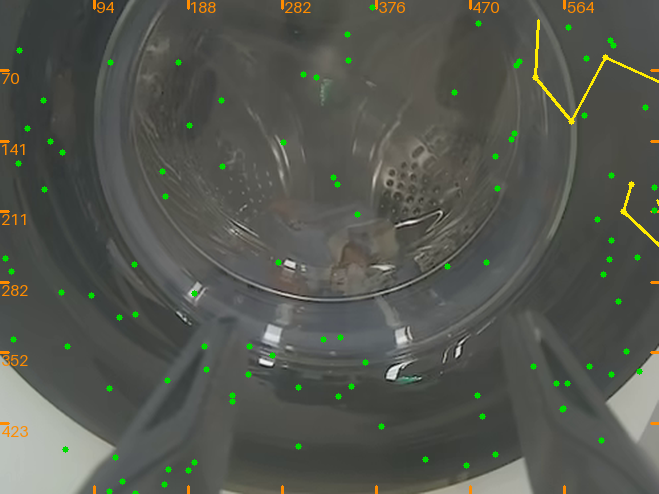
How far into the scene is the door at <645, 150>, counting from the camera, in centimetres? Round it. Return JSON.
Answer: {"value_cm": 35}
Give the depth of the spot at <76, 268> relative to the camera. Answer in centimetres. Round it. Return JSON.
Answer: {"value_cm": 40}
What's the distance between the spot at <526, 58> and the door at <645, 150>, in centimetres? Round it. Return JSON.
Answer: {"value_cm": 9}
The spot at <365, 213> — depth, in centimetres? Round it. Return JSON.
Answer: {"value_cm": 43}
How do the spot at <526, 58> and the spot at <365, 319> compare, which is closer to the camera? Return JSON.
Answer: {"value": "spot at <526, 58>"}
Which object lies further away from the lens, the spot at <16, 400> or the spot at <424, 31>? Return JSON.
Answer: {"value": "spot at <16, 400>"}
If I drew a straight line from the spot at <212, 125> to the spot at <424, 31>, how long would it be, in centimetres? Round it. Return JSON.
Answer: {"value_cm": 14}
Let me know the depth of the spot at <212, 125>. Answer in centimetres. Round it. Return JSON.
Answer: {"value_cm": 40}
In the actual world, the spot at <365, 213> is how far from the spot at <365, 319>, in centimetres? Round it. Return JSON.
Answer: {"value_cm": 8}
